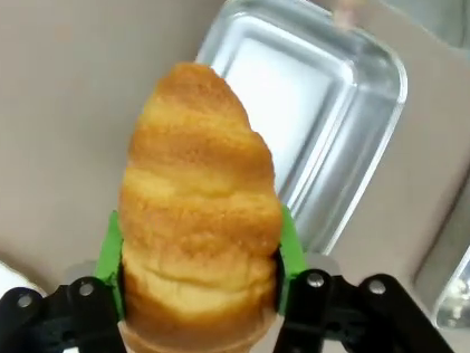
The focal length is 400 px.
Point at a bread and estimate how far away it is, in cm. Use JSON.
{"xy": [201, 193], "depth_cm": 11.2}
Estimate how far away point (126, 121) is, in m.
0.275
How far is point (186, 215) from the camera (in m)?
0.109
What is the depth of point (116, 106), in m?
0.272
